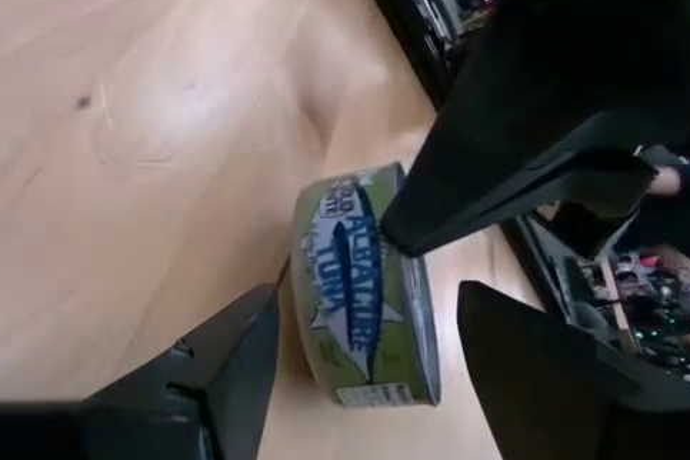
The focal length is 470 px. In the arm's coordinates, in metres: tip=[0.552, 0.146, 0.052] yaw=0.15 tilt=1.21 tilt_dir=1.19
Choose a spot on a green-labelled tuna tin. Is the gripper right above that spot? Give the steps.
Green-labelled tuna tin: pixel (363, 293)
Going straight down, the gripper lands at: (222, 343)
Offset right in the picture ~ 0.011 m
Offset up in the picture ~ 0.010 m
Picture right, in the arm's axes = (cos(yaw), sin(yaw)) = (cos(0.15), sin(0.15)) = (0.989, 0.149)
Picture up, in the arm's axes = (-sin(yaw), cos(yaw)) = (-0.149, 0.989)
Move = offset right * picture right + offset up * picture up = 0.011 * (0.989, 0.149) + 0.010 * (-0.149, 0.989) = (0.009, 0.012) m
New position = tip + move = (0.552, 0.146) + (0.009, 0.012) = (0.561, 0.158) m
Length of the move = sqrt(0.009**2 + 0.012**2) = 0.015 m
Lined up (within 0.02 m)? 0.015 < 0.02, so yes
